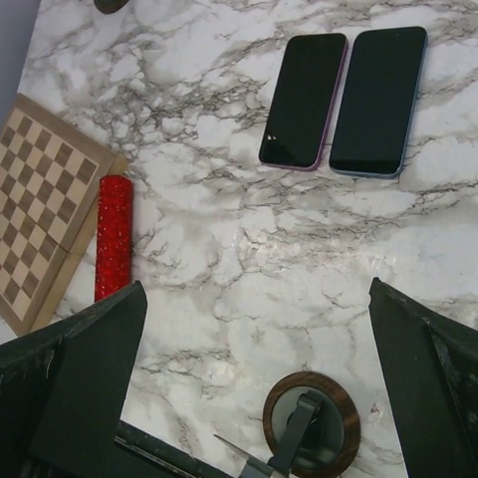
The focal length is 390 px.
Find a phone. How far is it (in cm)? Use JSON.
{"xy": [297, 124], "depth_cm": 40.7}
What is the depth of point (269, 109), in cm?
43.6
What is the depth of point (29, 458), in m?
0.08
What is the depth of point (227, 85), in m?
0.47
